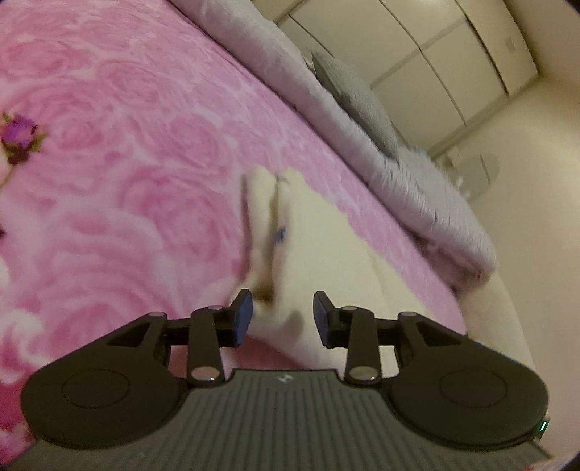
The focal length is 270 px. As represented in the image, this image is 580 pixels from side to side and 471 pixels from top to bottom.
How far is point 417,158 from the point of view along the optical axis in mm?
1355

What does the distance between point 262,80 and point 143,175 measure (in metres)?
0.585

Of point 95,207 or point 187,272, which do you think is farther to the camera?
point 187,272

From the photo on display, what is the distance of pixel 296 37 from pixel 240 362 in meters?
2.169

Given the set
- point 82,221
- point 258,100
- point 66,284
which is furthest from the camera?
point 258,100

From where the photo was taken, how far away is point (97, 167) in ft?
0.509

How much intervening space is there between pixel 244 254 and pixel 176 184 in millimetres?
85

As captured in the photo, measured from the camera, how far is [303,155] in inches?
21.46

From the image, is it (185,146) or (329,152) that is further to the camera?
(329,152)

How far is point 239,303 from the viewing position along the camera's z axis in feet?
0.382

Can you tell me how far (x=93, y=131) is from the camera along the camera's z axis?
165 millimetres

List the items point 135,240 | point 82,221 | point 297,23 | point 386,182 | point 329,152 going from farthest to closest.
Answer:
point 297,23, point 386,182, point 329,152, point 135,240, point 82,221

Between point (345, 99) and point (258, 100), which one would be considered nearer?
point (258, 100)

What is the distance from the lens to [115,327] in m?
0.115

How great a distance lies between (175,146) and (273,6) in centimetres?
203.2

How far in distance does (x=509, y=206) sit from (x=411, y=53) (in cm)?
138.9

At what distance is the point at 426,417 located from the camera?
4.2 centimetres

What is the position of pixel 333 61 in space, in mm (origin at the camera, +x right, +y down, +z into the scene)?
(178, -635, 839)

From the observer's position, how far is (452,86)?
1.753 metres

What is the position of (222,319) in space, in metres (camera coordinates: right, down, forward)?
(-0.025, 0.033, 0.101)

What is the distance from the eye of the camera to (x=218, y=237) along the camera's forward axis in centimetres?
22.0

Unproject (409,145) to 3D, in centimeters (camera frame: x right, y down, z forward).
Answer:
(113.3, -81.3, 219.7)

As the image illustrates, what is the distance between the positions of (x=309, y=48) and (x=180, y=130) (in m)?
1.965
